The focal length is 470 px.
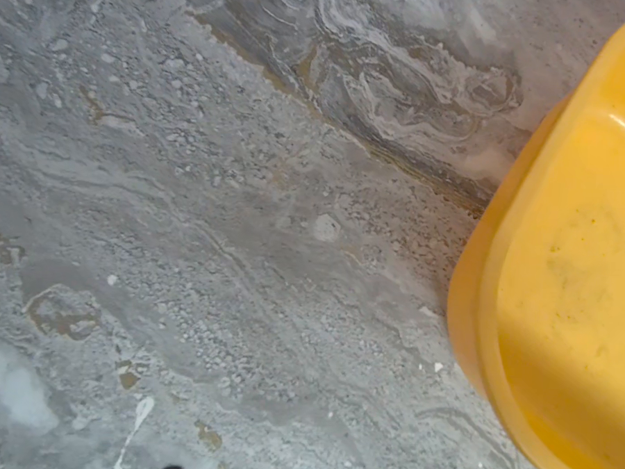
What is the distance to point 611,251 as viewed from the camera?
0.191m

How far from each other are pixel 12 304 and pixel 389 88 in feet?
0.501

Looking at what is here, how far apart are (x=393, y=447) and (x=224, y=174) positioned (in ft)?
0.388

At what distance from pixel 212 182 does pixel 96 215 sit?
40 mm

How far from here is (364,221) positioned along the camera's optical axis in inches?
7.51

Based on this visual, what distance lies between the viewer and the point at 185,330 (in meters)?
0.185

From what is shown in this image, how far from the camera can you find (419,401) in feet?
0.608

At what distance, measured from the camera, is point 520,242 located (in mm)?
189

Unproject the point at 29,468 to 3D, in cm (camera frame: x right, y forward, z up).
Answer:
(-8.8, 17.9, -7.0)

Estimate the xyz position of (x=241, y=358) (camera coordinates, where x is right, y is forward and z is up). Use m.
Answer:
(-0.024, 0.184, -0.042)

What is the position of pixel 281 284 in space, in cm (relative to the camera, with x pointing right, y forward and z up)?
(-1.0, 18.7, -1.8)

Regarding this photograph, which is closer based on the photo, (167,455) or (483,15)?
(167,455)

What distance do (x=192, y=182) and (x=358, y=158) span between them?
64 millimetres

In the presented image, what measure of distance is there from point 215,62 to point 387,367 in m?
0.131

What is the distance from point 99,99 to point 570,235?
0.195 metres

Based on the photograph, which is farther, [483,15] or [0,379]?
[483,15]

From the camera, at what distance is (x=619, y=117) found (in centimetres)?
19.4

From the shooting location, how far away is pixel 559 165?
0.193m

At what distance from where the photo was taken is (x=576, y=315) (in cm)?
18.8

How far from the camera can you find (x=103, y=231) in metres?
0.187
